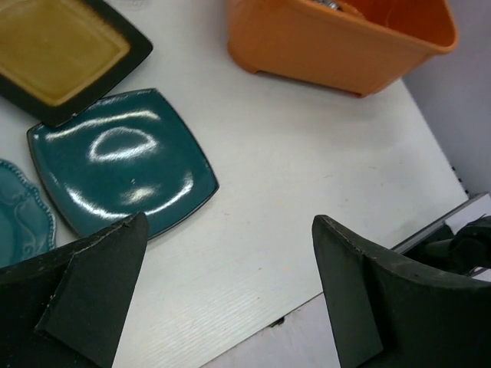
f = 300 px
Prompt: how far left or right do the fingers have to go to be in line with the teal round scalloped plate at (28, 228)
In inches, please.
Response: Close to 8.5 in to the left.

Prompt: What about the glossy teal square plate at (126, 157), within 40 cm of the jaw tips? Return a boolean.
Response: true

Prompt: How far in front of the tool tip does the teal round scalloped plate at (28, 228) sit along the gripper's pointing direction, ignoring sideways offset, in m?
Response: 0.079 m forward.

